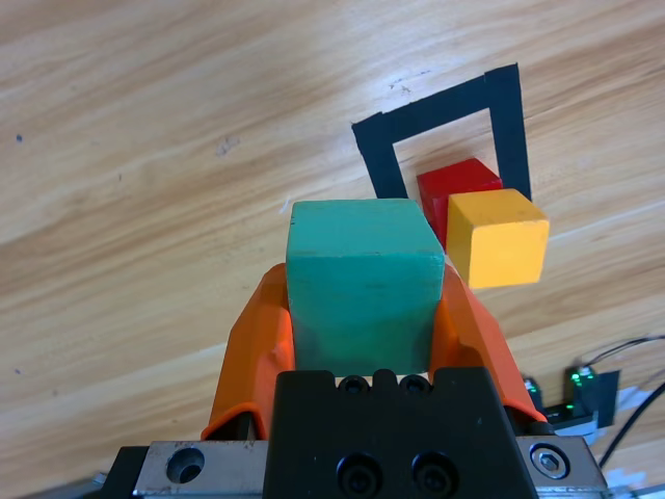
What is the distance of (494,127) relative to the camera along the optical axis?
0.26 meters

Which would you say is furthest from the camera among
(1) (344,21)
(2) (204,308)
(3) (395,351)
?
(2) (204,308)

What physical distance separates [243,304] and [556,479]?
0.27 meters

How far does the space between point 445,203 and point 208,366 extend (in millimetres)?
238

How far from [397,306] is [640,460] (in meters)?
0.54

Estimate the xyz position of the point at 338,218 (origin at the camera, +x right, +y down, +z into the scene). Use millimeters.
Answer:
(2, -10, 124)

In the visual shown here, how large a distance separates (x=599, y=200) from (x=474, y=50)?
144 millimetres

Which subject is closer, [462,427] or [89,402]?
[462,427]

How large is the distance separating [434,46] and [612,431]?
0.44 meters

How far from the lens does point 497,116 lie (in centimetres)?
25.2

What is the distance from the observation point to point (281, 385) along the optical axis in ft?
0.24

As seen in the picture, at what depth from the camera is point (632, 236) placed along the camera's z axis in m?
0.30

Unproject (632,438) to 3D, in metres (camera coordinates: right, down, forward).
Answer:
(0.329, 0.203, 0.443)

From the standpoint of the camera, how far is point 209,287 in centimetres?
30.5

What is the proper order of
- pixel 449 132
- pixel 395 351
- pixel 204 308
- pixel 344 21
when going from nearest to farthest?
pixel 395 351 → pixel 344 21 → pixel 449 132 → pixel 204 308

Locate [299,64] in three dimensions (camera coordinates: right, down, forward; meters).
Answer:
(-0.018, -0.106, 0.231)

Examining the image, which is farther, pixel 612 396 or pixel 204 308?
pixel 612 396

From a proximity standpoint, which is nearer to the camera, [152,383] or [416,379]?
[416,379]

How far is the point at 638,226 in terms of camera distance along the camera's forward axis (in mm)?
300

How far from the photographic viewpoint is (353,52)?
0.23m

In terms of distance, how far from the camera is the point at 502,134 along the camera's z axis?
0.26 metres

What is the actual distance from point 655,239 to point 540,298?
0.09 m

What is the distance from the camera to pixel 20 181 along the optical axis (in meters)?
0.26
